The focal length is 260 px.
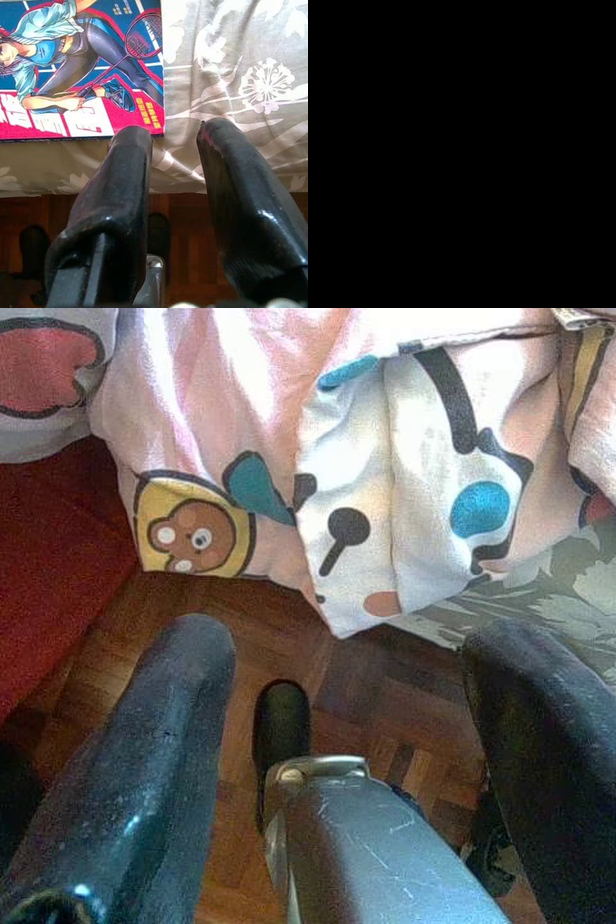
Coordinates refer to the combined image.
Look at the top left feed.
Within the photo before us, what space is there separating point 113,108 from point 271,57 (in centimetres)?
18.3

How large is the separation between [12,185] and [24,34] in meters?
0.185

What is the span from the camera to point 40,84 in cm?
28.3

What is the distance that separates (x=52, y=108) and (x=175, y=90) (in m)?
0.133

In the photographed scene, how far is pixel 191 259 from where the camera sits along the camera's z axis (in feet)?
2.341

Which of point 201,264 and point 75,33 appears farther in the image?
point 201,264

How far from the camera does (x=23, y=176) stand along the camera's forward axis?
0.337 meters

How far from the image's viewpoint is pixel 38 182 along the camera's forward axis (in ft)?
1.119

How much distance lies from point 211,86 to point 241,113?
0.045 m

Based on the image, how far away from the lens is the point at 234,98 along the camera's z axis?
282 mm

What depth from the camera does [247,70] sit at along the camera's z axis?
280 millimetres

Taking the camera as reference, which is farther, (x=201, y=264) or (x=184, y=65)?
(x=201, y=264)

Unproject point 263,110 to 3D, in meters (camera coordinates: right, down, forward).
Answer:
(0.123, -0.049, 0.282)

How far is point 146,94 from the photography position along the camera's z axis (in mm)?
273

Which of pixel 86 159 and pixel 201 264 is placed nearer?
pixel 86 159

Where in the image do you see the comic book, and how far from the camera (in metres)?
(64,64), 0.282 metres

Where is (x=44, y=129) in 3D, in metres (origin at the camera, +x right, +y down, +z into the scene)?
(-0.116, -0.026, 0.282)

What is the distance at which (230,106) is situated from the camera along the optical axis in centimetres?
28.3
